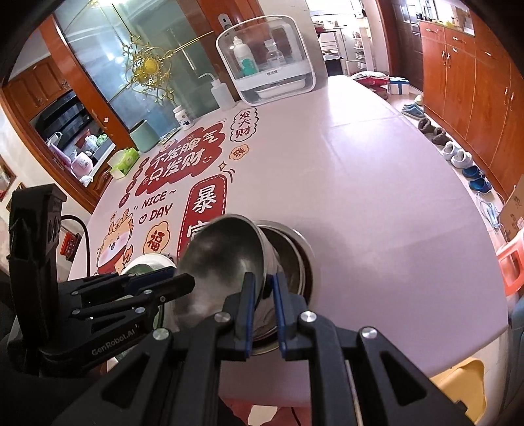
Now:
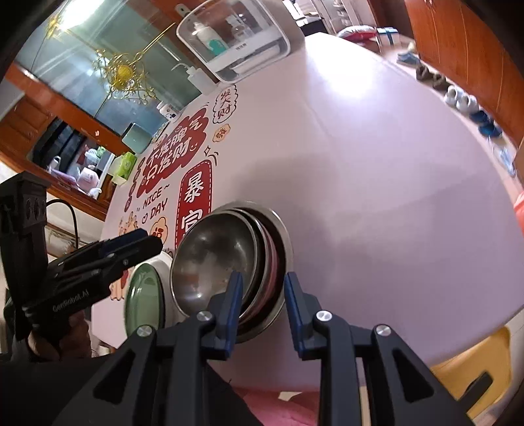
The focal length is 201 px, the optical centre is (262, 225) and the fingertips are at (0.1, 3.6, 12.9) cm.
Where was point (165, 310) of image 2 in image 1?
[163, 319]
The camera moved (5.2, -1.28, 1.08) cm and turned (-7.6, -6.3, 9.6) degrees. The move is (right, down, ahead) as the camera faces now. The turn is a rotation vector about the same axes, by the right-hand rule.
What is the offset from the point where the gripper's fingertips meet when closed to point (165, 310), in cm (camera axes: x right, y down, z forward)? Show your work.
Same point in image 1: (163, 319)
Lens distortion: too large to triangulate
Depth by eye ≈ 24.6 cm
Right of the camera ≈ -14.1 cm
Down from the camera ≈ 12.2 cm
Offset = (right, down, depth) - fingertips = (-14.1, 12.2, 24.6) - (0.1, 3.6, 12.9) = (-14.2, 8.6, 11.7) cm
Would the fingertips close on that exact spot? no
